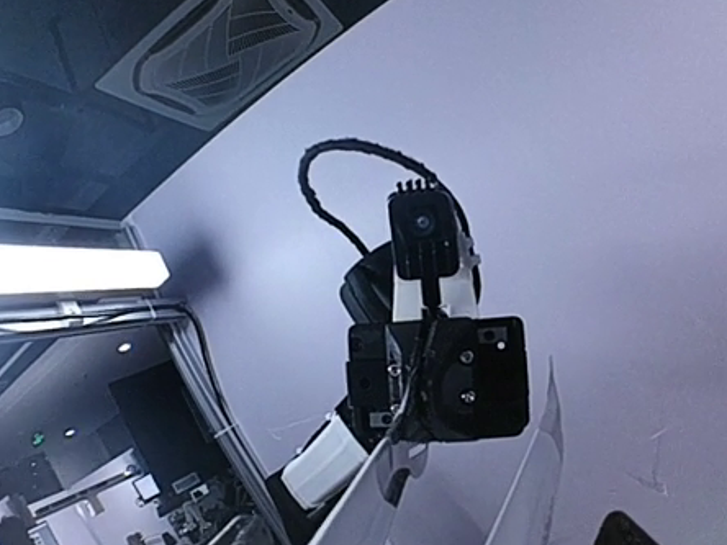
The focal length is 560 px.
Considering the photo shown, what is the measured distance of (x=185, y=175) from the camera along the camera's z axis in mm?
851

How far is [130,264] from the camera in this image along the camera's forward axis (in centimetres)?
70.2

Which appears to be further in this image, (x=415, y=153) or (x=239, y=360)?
(x=239, y=360)

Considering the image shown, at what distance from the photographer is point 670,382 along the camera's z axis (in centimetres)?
63.5

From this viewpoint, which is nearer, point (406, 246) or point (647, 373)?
point (406, 246)

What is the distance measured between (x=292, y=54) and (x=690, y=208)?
2.310 m

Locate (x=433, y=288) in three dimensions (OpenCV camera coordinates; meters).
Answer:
(0.039, 0.009, 0.313)

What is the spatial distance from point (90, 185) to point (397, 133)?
7.657 ft

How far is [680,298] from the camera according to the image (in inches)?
24.79

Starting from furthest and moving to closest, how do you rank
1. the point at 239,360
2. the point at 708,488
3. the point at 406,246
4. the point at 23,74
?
1. the point at 23,74
2. the point at 239,360
3. the point at 708,488
4. the point at 406,246

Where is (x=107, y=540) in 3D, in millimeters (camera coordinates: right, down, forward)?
(-1723, 1767, 3136)

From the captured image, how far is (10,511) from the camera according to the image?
2.979 meters

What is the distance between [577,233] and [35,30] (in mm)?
2011

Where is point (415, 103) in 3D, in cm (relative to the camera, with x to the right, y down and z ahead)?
(6.8, -23.0, 73.4)

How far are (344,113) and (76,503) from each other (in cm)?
358.9

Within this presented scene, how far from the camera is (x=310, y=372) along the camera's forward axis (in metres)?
0.784

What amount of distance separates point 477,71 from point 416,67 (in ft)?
0.279

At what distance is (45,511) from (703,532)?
378.6cm

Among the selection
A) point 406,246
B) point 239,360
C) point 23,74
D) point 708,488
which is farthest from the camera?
point 23,74

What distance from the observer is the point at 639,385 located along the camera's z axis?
648 mm

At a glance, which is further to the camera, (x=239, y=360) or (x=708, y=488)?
(x=239, y=360)

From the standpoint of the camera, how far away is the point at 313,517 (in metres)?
0.536

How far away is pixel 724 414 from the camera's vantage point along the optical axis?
0.610 meters
